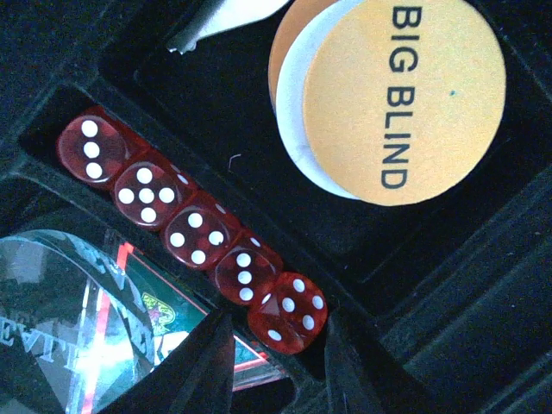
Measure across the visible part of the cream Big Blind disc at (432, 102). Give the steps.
True size: about 4.7 cm
Opposite edges: (303, 102), (504, 102)
Apparent size = 504 - 303 = 201 px
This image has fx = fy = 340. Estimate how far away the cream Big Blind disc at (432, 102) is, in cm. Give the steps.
Distance from the camera = focal length * true size / apparent size = 340 * 4.7 / 201 = 8.0 cm
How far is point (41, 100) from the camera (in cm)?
7.4
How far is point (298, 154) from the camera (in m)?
0.082
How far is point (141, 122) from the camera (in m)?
0.080
